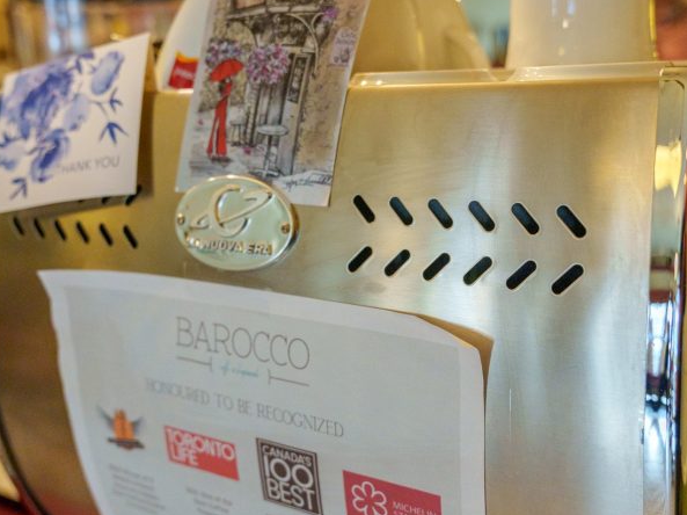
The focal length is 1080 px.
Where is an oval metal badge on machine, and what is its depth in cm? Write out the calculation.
Position in the image: (235, 223)
Endpoints: (175, 217), (297, 229)
Apparent span = √((297 - 175)² + (229 - 217)²) = 123 px
Physical span ≈ 7.3 cm
Depth = focal length × physical span / apparent span = 1080 × 7.3 / 123 = 64.1 cm
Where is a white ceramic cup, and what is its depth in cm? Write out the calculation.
Position in the image: (582, 12)
Endpoints: (512, 23), (651, 1)
Apparent span = √((651 - 512)² + (23 - 1)²) = 141 px
Physical span ≈ 9.0 cm
Depth = focal length × physical span / apparent span = 1080 × 9.0 / 141 = 68.9 cm
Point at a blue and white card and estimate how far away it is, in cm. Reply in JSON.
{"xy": [67, 129], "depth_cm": 75.8}
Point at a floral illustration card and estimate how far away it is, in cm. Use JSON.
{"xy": [279, 59], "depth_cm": 66.4}
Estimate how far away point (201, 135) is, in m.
0.68
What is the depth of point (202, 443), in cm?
71.1
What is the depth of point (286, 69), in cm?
65.9
